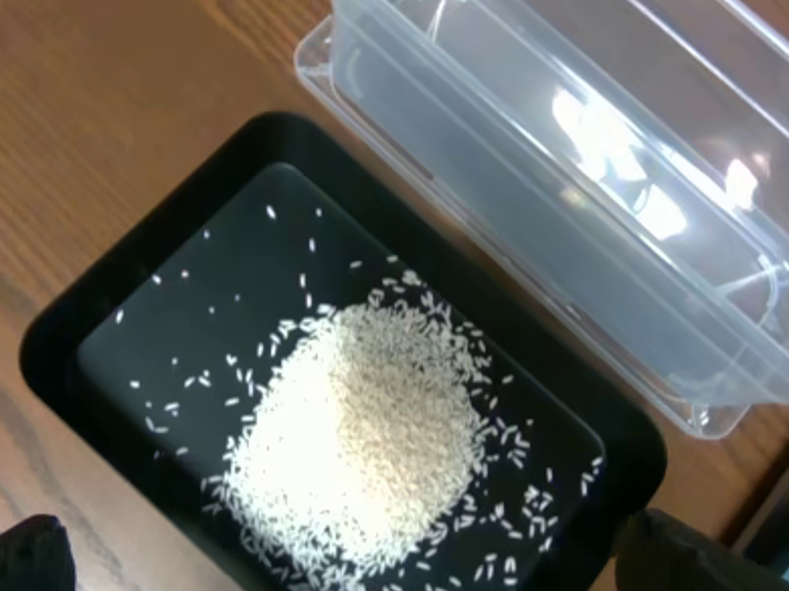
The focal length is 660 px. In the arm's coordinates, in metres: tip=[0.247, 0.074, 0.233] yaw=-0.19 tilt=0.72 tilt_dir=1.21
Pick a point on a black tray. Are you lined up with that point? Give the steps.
Black tray: at (203, 316)
Where the gripper would land, going straight down: (266, 501)
Offset right in the image: about -0.036 m
Offset up in the image: about 0.093 m
Image right, in the arm's axes = (cos(yaw), sin(yaw)) = (cos(-0.19), sin(-0.19)) = (0.982, -0.189)
Image up, in the arm's axes = (-sin(yaw), cos(yaw)) = (0.189, 0.982)
Move = offset right * image right + offset up * image up = -0.036 * (0.982, -0.189) + 0.093 * (0.189, 0.982) = (-0.018, 0.098) m
Target = tip + move = (0.247, 0.074) + (-0.018, 0.098) = (0.229, 0.172) m
Distance to move = sqrt((-0.018)^2 + 0.098^2) = 0.100 m
Lined up (within 0.02 m)? 0.100 >= 0.02, so no
